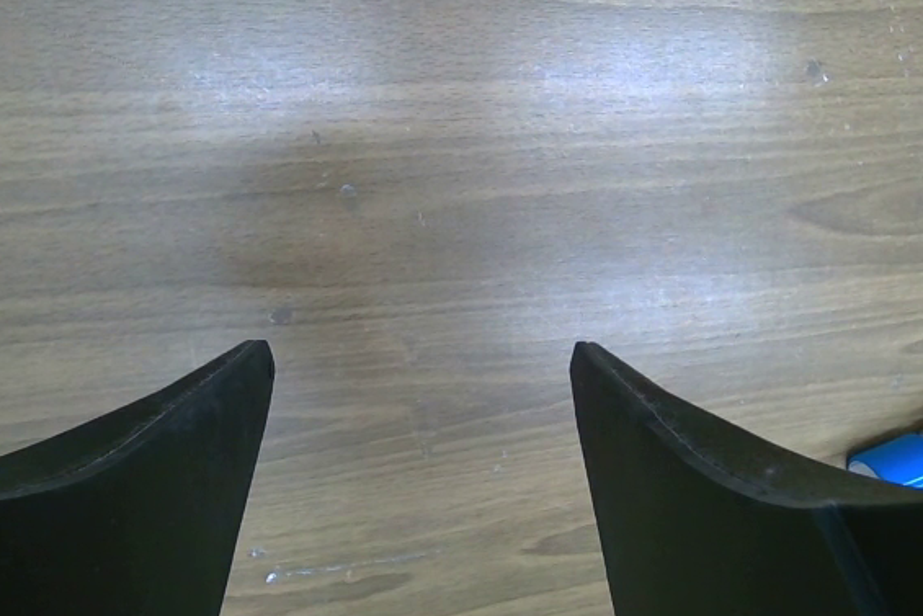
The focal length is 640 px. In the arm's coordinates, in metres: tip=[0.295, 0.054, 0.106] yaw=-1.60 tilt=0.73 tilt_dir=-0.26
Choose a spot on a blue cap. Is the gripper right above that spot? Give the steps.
Blue cap: pixel (909, 459)
Going straight down, the gripper lands at: (379, 286)
Gap right in the image ≈ 0.236 m
Gap up in the image ≈ -0.086 m
Image right, in the arm's axes = (cos(yaw), sin(yaw)) = (cos(-1.60), sin(-1.60)) = (-0.029, -1.000)
Image up, in the arm's axes = (-sin(yaw), cos(yaw)) = (1.000, -0.029)
Move = gap right · image right + gap up · image up = 0.236 · (-0.029, -1.000) + (-0.086) · (1.000, -0.029) = (-0.093, -0.234) m
Goal = tip + move = (0.295, 0.054) + (-0.093, -0.234) = (0.202, -0.180) m
Length of the move = √((-0.093)² + (-0.234)²) = 0.252 m
Lined up (within 0.02 m)? 0.252 ≥ 0.02, so no
